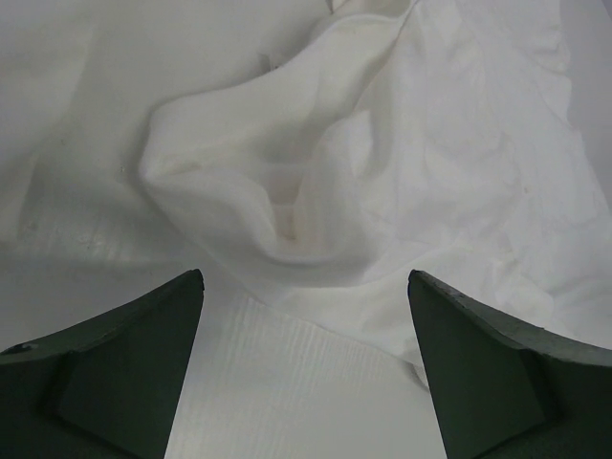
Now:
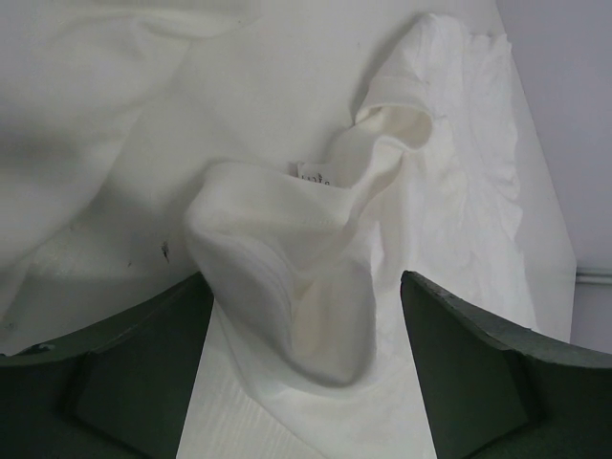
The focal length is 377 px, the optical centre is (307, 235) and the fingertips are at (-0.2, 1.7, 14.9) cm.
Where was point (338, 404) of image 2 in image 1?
[350, 290]
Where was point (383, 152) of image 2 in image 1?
[367, 35]
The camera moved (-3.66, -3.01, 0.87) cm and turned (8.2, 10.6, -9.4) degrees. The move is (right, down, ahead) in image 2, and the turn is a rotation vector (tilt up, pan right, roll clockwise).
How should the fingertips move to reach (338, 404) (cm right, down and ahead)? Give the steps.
Match in image 1: (350, 290)
Lens distortion: small
Corrected for the turn = (350, 290) rotated by (-8.2, -10.6, 9.4) degrees = (266, 347)
Shift in x = 266 - 338 = -72 px
Pixels from centre = 266 - 307 = -41 px
Depth = (focal length × move right - pixels from centre × move ahead) / shift = (377 × (-3.66) - (-41) × 0.87) / (-72) = (-1379.82 - (-35.67)) / (-72) = -1344.15 / (-72) = 18.7 cm
Right of the camera = (x - centre x) × depth / focal length = (338 - 307) × 18.7 / 377 = 1.5 cm
Down from the camera = (y - centre y) × depth / focal length = (404 - 235) × 18.7 / 377 = 8.4 cm
From the fingertips = (right, down, depth) - fingertips = (1.5, 8.4, 18.7) - (-0.2, 1.7, 14.9) = (1.7, 6.7, 3.8) cm
Between the fingers? no
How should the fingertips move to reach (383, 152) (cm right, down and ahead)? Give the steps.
Match in image 1: (367, 35)
Lens distortion: small
Corrected for the turn = (367, 35) rotated by (-8.2, -10.6, 9.4) degrees = (321, 108)
Shift in x = 321 - 383 = -62 px
Pixels from centre = 321 - 307 = 14 px
Depth = (focal length × move right - pixels from centre × move ahead) / shift = (377 × (-3.66) - 14 × 0.87) / (-62) = (-1379.82 - 12.18) / (-62) = -1392 / (-62) = 22.5 cm
Right of the camera = (x - centre x) × depth / focal length = (383 - 307) × 22.5 / 377 = 4.5 cm
Down from the camera = (y - centre y) × depth / focal length = (152 - 235) × 22.5 / 377 = -5.0 cm
From the fingertips = (right, down, depth) - fingertips = (4.5, -5.0, 22.5) - (-0.2, 1.7, 14.9) = (4.7, -6.7, 7.6) cm
Between the fingers? no
